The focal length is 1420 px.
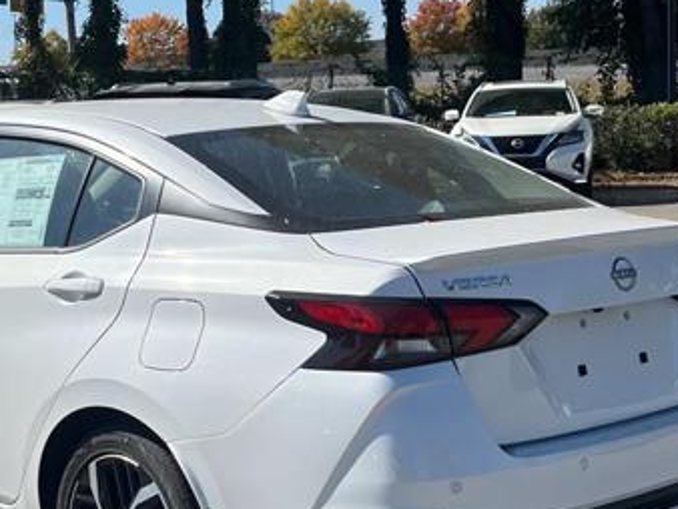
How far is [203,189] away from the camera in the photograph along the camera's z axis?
4.15m

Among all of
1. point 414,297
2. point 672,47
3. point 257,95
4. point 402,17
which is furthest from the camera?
point 402,17

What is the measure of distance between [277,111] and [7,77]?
109 ft

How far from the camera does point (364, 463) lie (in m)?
3.51

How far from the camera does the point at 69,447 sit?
168 inches

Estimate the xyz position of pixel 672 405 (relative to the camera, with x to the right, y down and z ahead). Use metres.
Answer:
(0.95, 0.43, 4.11)

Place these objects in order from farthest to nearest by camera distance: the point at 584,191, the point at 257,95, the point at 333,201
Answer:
the point at 584,191 > the point at 257,95 > the point at 333,201

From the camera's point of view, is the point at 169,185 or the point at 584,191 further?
the point at 584,191

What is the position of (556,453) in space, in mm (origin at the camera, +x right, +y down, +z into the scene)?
(560, 516, 3700)

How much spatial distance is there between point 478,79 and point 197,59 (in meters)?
7.14

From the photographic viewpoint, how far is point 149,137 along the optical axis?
175 inches

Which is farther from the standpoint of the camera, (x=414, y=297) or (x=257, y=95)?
(x=257, y=95)

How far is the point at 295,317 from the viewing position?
11.9ft

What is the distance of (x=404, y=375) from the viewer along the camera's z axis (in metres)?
3.54

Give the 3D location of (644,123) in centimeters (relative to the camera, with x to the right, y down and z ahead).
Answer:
(467, -200, 2237)

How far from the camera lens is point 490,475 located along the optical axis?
356cm

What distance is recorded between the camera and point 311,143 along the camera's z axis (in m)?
4.68

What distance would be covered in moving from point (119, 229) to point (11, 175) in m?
0.66

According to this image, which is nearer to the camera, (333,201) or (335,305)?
(335,305)

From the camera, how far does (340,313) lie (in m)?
3.58

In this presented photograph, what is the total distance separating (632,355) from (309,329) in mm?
976

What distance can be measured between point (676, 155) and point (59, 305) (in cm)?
1930

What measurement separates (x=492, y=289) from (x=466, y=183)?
42.8 inches
